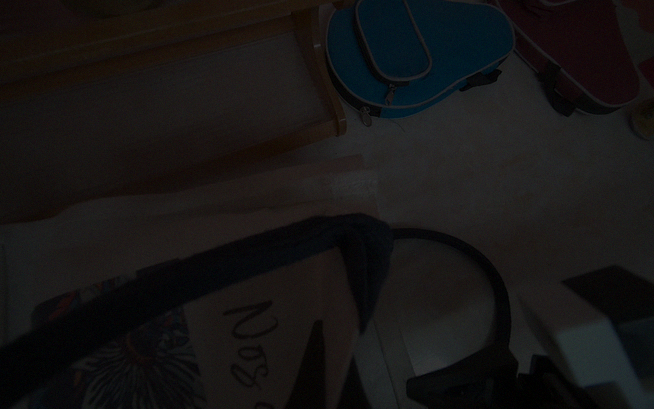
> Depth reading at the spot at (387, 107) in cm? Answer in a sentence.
The camera is 30.3 cm from the spot at (387, 107).
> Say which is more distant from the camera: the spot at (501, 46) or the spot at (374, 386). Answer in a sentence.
The spot at (501, 46), it's more distant.
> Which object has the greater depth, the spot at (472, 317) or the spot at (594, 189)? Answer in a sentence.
That would be the spot at (594, 189).
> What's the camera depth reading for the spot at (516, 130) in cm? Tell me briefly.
Maybe 34.1 cm.
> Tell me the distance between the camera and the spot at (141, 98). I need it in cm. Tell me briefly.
30.8 cm or so.
